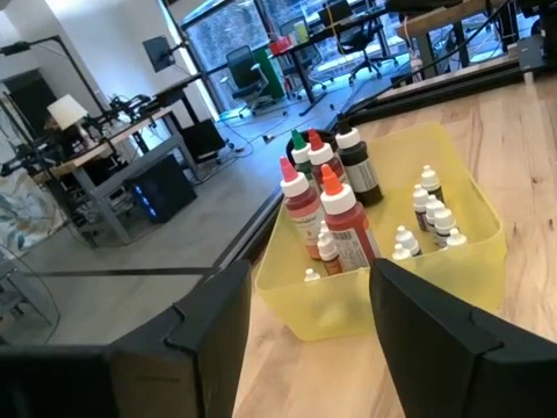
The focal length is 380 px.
Prompt: Point (293, 272) and point (179, 21): which of them is farther from the lens?
Response: point (179, 21)

Prompt: Tell me the distance from the viewpoint to point (27, 252). No need to be exact.
Response: approximately 4.8 m

Prompt: Judge whether point (197, 132) lies more than 7 m away from the camera.
Response: no

